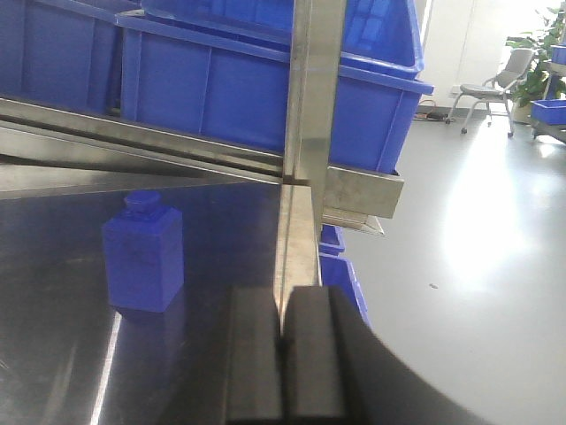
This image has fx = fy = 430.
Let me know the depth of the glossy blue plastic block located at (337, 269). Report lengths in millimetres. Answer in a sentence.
The distance from the camera to the glossy blue plastic block located at (337, 269) is 1240 mm.
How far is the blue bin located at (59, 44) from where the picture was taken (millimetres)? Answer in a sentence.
From where the picture was taken, the blue bin located at (59, 44) is about 678 mm away.
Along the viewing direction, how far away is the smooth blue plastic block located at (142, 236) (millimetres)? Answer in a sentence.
The camera sees the smooth blue plastic block located at (142, 236) at a depth of 312 mm.
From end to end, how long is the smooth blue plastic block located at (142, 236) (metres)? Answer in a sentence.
Lengthwise, the smooth blue plastic block located at (142, 236) comes in at around 0.092 m.
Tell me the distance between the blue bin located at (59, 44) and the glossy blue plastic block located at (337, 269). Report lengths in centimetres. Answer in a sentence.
Between the blue bin located at (59, 44) and the glossy blue plastic block located at (337, 269), the distance is 87.5 cm.
